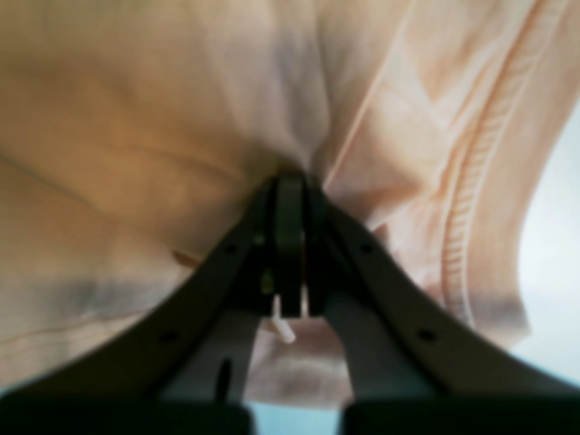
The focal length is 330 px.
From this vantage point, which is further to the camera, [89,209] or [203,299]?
[89,209]

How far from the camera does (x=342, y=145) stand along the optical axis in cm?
9.5

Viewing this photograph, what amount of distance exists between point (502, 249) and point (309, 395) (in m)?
0.095

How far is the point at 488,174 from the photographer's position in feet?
0.317

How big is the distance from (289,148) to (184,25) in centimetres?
4.1

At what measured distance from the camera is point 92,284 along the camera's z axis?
0.387 feet

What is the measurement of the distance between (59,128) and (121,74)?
28 millimetres

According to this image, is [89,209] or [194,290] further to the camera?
[89,209]

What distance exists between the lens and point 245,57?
0.085 metres

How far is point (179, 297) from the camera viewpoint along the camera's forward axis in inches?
2.62

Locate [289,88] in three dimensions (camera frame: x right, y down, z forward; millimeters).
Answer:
(0, -35, 91)

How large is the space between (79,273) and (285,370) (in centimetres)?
8.3

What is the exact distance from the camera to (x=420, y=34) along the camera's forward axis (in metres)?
0.082

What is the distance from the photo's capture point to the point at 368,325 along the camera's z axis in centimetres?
6.8

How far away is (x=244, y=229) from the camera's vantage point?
8.9cm

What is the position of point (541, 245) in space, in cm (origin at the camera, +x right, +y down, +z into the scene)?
(8.3, 0.9, 10.6)

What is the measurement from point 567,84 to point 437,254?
0.195 ft

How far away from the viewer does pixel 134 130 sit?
3.81 inches

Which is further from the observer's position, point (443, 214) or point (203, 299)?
point (443, 214)

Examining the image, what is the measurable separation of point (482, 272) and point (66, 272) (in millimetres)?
143

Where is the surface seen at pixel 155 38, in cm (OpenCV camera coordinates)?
(-3.4, -4.5, 8.5)
